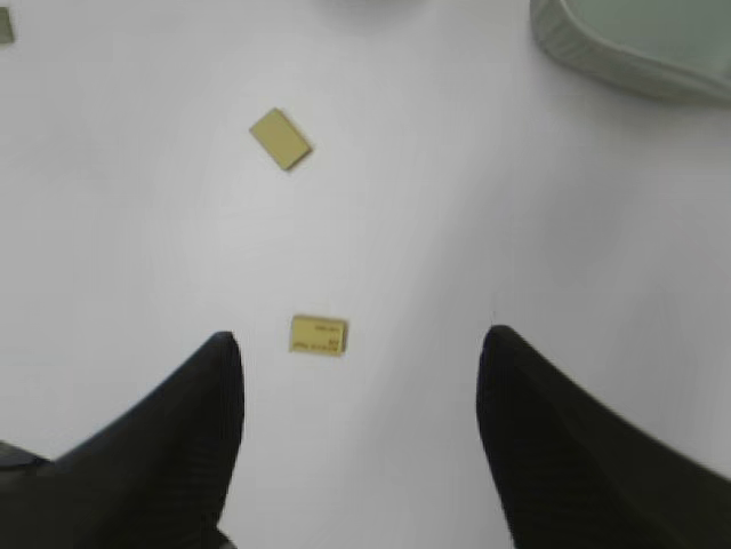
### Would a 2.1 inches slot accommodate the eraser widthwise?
Yes.

